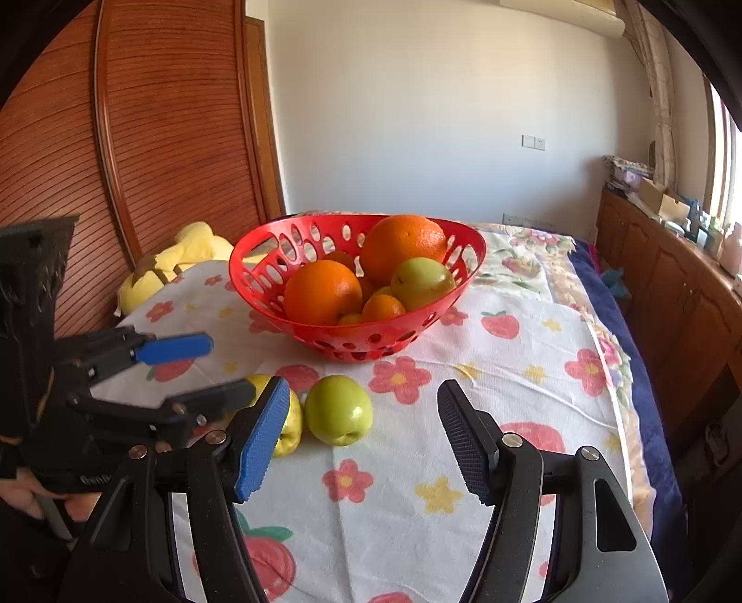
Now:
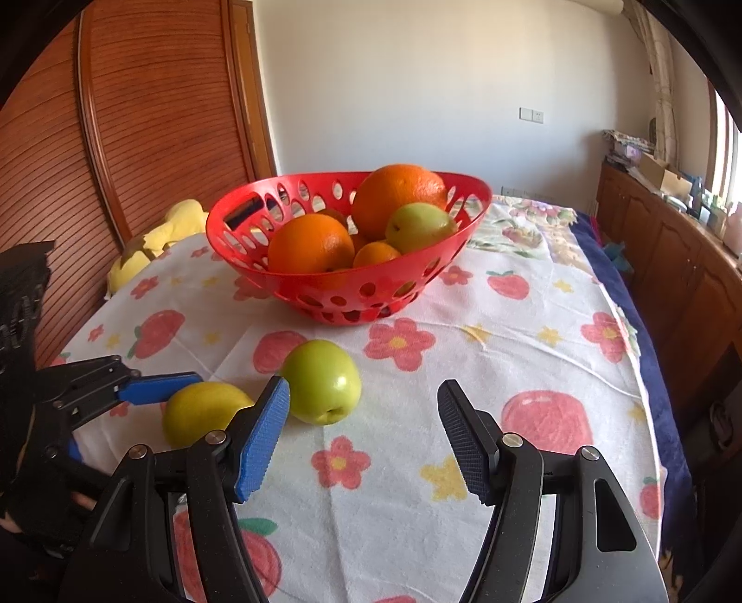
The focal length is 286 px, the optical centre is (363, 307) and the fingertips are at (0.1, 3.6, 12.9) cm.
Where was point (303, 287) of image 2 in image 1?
[318, 333]
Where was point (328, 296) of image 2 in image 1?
[339, 341]
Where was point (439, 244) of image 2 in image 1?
[438, 302]
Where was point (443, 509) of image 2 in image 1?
[433, 520]
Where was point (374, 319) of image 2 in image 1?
[379, 357]
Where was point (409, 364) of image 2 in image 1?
[407, 398]
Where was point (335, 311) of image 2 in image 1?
[345, 352]
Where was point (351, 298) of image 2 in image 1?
[360, 343]
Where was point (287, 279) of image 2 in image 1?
[304, 326]
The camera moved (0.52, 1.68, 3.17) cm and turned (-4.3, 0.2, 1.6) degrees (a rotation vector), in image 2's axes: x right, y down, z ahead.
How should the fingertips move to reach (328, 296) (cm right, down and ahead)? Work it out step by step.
Same point in image 1: (339, 341)
Lens distortion: small
Without the rotation = (339, 341) rotated by (4.3, -0.2, -1.6) degrees = (339, 320)
Parallax in y = 320 − 296 = 24 px
Pixels from centre = 320 − 307 = 13 px
Depth = (focal length × move down − pixels from centre × move ahead) / parallax = (286 × 1.68 − 13 × 3.17) / 24 = (480.48 − 41.21) / 24 = 439.27 / 24 = 18.3 cm
Right of the camera = (x − centre x) × depth / focal length = (328 − 363) × 18.3 / 286 = -2.2 cm
Down from the camera = (y − centre y) × depth / focal length = (296 − 307) × 18.3 / 286 = -0.7 cm
From the fingertips = (right, down, depth) − fingertips = (-2.2, -0.7, 18.3) − (0.1, 3.6, 12.9) = (-2.3, -4.3, 5.4) cm
If I closed now, would that point be between the fingertips? no
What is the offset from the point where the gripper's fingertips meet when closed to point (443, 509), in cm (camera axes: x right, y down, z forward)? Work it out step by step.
Same point in image 1: (433, 520)
Lens distortion: too large to triangulate
Depth ≈ 12.6 cm
Right of the camera ≈ 4.5 cm
Down from the camera ≈ 11.3 cm
From the fingertips = (right, down, depth) − fingertips = (4.5, 11.3, 12.6) − (0.1, 3.6, 12.9) = (4.4, 7.7, -0.3) cm
If I closed now, would that point be between the fingertips? no
